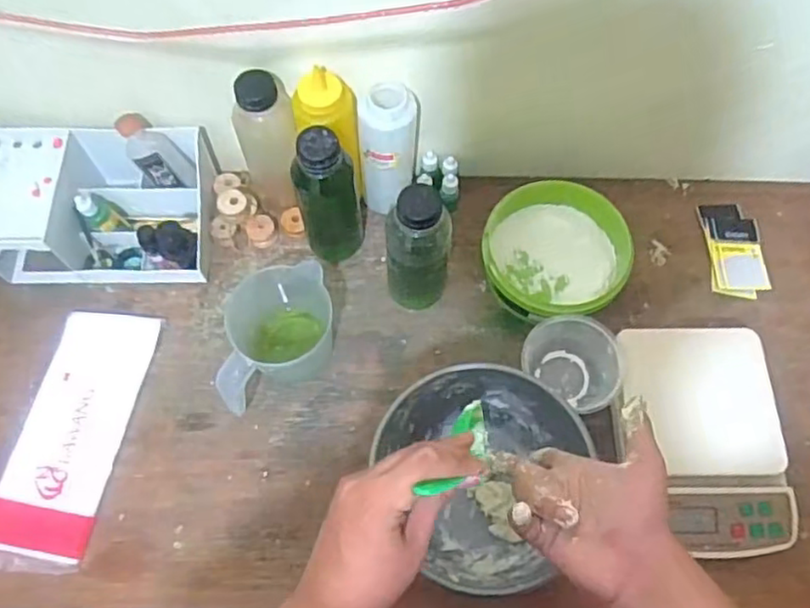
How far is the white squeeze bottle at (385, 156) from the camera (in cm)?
72.2
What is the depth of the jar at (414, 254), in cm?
67.7
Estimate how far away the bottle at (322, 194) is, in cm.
70.0
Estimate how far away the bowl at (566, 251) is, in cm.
74.0
